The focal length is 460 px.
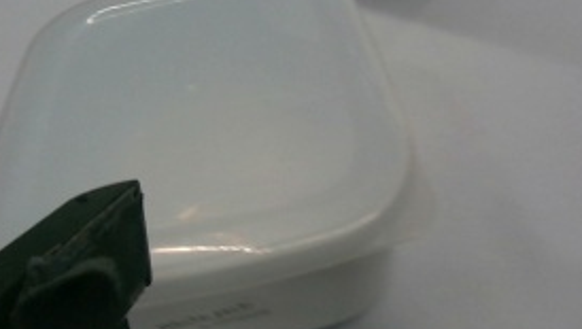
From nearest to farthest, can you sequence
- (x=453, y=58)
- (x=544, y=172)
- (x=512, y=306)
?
(x=512, y=306), (x=544, y=172), (x=453, y=58)

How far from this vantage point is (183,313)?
167mm

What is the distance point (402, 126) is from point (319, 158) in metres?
0.042

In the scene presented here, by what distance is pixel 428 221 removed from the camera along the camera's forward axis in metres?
0.177

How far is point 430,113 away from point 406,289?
88 mm

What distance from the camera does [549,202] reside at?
0.571ft

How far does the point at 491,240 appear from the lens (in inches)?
6.61

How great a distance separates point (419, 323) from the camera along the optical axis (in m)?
0.154

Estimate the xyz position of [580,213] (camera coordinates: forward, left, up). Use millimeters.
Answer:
(169, -112, -19)

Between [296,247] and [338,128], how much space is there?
6.3 centimetres

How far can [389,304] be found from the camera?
15.9 cm

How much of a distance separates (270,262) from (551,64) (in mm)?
169

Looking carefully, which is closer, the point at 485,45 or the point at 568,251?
the point at 568,251

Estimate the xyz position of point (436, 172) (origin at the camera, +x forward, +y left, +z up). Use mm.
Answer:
(191, -62, -4)

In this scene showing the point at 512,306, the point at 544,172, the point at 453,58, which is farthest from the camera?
the point at 453,58

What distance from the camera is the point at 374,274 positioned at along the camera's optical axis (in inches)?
6.55

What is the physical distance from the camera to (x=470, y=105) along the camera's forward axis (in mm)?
211

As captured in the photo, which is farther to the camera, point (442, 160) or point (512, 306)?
point (442, 160)

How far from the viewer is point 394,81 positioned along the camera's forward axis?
8.99 inches

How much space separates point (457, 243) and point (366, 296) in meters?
0.041

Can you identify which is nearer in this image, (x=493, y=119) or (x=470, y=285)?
(x=470, y=285)

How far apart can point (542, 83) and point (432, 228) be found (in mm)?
100

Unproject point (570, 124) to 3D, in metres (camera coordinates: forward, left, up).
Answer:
(0.196, -0.125, 0.018)
